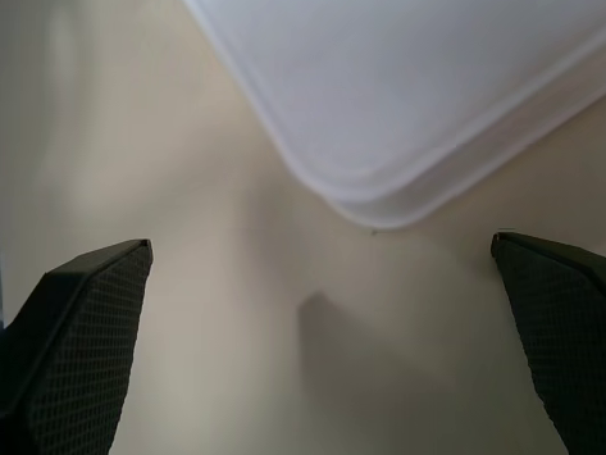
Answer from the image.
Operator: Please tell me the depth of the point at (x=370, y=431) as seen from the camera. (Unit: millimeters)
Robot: It's 106 mm away.
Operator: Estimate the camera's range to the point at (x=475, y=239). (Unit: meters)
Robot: Roughly 0.106 m.
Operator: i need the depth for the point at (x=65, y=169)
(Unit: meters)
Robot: 0.197 m, roughly.
